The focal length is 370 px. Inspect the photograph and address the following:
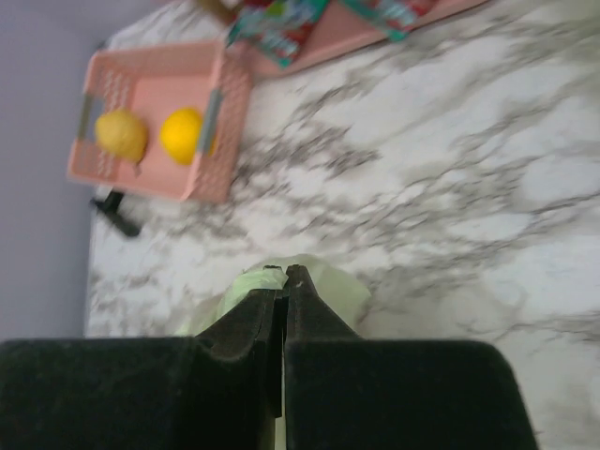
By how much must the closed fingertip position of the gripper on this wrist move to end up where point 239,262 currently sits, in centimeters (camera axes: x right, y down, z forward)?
(-8.1, 2.9, 35.8)

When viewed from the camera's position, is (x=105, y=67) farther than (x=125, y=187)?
Yes

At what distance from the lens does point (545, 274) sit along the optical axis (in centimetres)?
33.0

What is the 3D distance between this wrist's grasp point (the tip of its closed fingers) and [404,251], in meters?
0.273

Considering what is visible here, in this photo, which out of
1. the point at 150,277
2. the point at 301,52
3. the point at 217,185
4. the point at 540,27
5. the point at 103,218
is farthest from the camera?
the point at 103,218

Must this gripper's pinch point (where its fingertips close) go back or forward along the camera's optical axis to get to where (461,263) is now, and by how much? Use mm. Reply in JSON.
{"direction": "forward", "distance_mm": 217}

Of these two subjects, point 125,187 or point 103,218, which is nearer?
point 125,187

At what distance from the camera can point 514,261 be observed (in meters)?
0.344

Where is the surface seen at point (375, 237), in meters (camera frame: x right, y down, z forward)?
(0.082, 0.012, 0.414)

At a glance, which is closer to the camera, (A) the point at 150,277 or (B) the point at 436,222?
(B) the point at 436,222

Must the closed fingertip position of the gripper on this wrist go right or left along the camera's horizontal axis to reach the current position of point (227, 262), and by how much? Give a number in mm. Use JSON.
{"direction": "left", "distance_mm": 100}

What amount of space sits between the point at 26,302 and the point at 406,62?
0.713m

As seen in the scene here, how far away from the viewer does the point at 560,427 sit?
0.313 meters

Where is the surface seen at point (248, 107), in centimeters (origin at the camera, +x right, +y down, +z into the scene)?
(-7.7, -17.2, 52.9)

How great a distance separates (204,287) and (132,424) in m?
0.526

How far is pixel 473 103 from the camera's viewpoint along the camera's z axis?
376 millimetres

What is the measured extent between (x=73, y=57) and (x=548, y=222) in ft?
2.819

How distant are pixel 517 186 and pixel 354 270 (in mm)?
186

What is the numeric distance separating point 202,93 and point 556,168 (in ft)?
1.594

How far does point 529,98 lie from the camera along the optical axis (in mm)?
352

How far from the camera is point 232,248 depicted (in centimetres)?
51.7

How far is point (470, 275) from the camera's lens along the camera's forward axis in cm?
36.1

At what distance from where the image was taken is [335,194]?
0.445m

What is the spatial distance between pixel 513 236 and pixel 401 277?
11.5 centimetres

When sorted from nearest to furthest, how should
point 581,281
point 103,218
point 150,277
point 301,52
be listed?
point 581,281 → point 301,52 → point 150,277 → point 103,218

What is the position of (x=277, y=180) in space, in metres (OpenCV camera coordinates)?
(-0.034, -0.062, 0.491)

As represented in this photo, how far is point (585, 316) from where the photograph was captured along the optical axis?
312 millimetres
